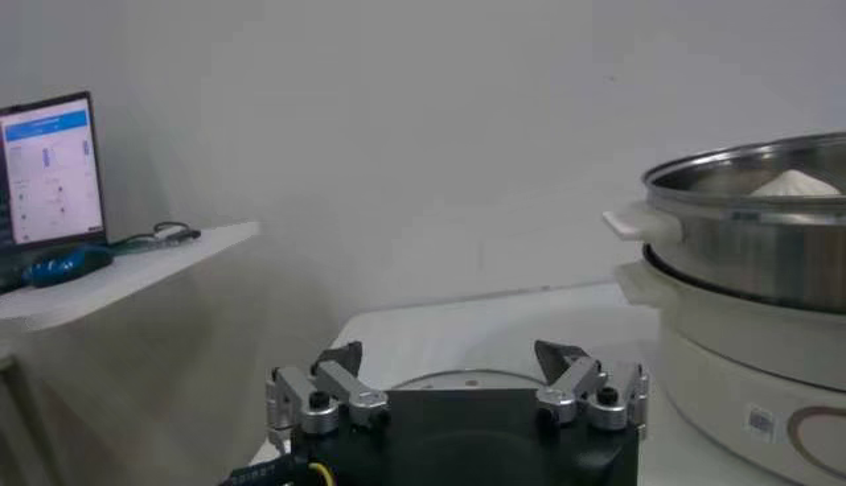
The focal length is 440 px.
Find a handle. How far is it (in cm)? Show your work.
Pixel: (639, 223)
Edge pixels: (602, 216), (681, 227)
Size in pixels = √((681 - 602)² + (227 - 216)²) = 80 px
Actual size ≈ 7.0 cm
Distance = focal length · actual size / size in pixels = 440 · 7.0 / 80 = 38.5 cm
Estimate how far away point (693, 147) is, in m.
0.66
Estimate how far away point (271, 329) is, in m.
0.83
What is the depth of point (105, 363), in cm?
89.9
